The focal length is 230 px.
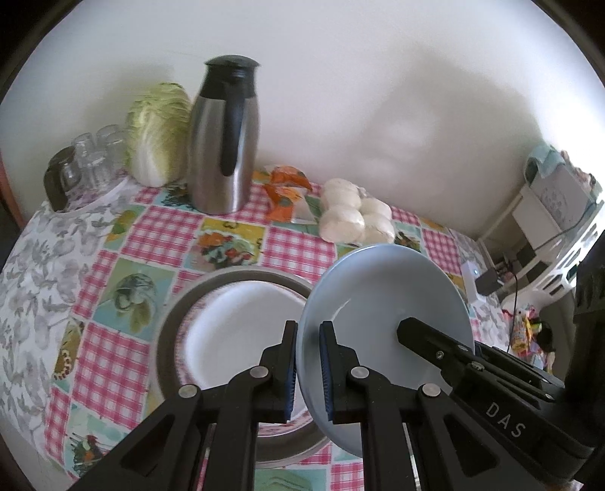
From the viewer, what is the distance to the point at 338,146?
49.3 centimetres

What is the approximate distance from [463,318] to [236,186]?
38.1 centimetres

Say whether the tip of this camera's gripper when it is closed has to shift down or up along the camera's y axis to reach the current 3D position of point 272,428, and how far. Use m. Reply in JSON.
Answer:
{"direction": "down", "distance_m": 0.131}

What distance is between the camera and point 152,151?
0.999 ft

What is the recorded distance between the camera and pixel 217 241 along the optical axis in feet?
1.210

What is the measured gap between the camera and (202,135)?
0.287 meters

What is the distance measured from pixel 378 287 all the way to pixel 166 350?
0.712 feet

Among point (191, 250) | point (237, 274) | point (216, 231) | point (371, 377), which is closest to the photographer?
point (371, 377)

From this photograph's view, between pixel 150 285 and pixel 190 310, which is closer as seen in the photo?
pixel 190 310

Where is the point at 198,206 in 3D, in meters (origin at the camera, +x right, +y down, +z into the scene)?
(-0.200, -0.110, 0.389)

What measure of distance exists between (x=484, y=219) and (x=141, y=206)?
989 millimetres

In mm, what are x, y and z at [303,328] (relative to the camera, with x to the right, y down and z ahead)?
(-1, 28, 102)

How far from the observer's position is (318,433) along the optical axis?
0.198m

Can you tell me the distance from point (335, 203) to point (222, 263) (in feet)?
0.728

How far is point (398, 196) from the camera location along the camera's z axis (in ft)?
1.955

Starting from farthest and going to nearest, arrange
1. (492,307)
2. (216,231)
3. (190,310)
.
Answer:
(492,307) > (216,231) > (190,310)

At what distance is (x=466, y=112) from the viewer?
14.51 inches

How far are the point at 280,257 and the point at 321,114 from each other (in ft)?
1.086

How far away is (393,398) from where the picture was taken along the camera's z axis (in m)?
0.064

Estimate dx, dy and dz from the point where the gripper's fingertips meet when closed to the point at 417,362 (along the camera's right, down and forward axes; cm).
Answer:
(7.6, 3.1, 0.5)

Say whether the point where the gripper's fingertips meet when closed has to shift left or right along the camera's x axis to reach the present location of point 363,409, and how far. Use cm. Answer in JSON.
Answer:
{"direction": "right", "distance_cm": 1.9}

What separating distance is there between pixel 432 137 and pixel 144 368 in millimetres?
720

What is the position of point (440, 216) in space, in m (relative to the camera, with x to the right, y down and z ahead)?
(0.425, -0.157, 0.635)

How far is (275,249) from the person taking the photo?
39.1 centimetres

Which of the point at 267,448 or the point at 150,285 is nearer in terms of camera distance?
the point at 267,448

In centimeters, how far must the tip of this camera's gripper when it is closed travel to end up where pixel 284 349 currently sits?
3.7

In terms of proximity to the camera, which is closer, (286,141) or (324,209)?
(324,209)
